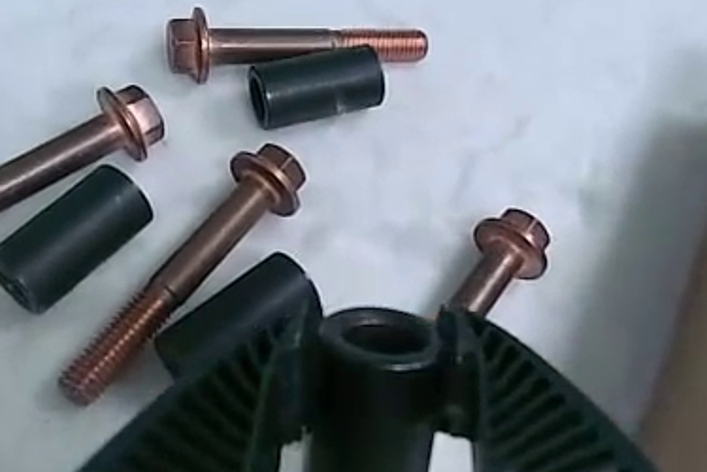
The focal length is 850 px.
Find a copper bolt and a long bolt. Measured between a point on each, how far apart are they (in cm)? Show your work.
Copper bolt: at (268, 176), depth ≈ 20.9 cm
Long bolt: at (127, 125), depth ≈ 21.0 cm
Gap in the image plane ≈ 3.7 cm
Depth gap = 21.0 − 20.9 = 0.1 cm
Total distance = √(gap in the image plane² + depth gap²) = √(3.7² + 0.1²) = 3.7 cm
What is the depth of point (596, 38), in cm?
28.4
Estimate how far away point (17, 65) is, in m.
0.232
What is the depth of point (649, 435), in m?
0.197
